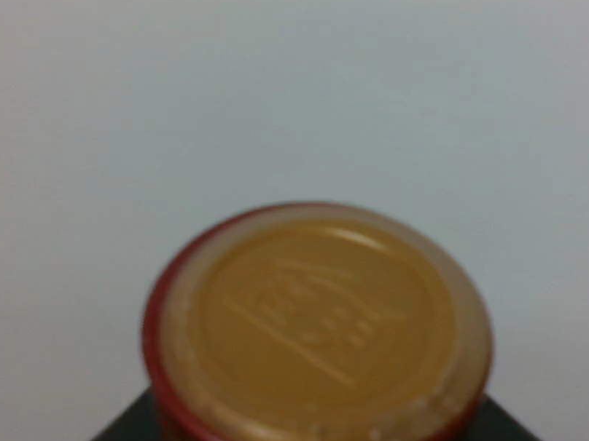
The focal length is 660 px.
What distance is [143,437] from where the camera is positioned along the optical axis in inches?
3.15

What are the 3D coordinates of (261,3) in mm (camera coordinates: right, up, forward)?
(-13, 82, 248)

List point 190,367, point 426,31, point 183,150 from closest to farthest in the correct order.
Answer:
point 190,367
point 426,31
point 183,150

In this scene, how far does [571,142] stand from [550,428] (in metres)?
0.165

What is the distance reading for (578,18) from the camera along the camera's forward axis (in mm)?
236

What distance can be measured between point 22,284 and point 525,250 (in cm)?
24.4

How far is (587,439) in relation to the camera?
1.141ft

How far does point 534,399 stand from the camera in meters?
0.338

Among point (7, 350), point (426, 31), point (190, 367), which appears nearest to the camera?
point (190, 367)

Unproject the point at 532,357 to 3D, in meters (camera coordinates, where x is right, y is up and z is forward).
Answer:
(0.117, -0.068, 0.325)

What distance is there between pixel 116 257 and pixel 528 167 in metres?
0.193

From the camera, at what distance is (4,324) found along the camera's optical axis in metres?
0.350

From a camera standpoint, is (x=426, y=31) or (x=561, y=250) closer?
(x=426, y=31)

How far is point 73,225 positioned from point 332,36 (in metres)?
0.150

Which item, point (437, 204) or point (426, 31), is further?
point (437, 204)

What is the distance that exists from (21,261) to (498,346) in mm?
238

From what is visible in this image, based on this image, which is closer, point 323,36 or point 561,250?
point 323,36

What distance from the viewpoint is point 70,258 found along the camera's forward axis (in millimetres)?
321

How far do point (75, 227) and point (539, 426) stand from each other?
0.843ft

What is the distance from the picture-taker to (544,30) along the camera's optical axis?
0.239m

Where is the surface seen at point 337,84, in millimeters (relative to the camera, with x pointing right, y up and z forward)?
(17, 54, 261)

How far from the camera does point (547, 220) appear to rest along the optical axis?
0.286m

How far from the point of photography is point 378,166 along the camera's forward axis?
0.919 feet
